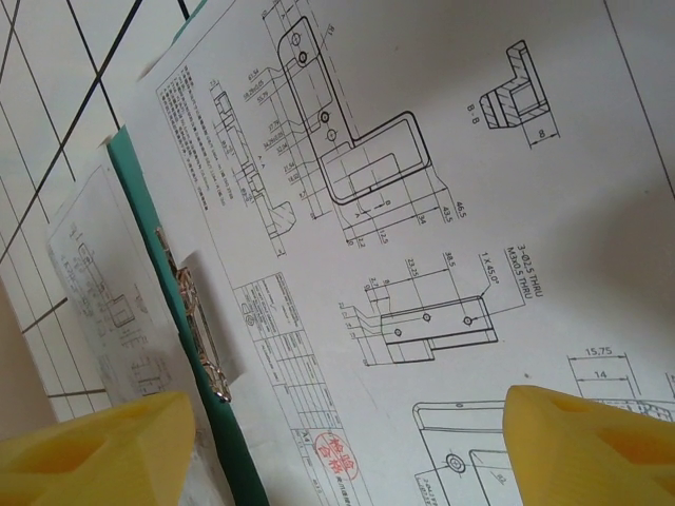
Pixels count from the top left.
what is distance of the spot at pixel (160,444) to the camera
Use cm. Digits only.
7.9
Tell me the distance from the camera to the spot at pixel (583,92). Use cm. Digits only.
10.0
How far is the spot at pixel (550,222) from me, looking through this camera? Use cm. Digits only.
11.2
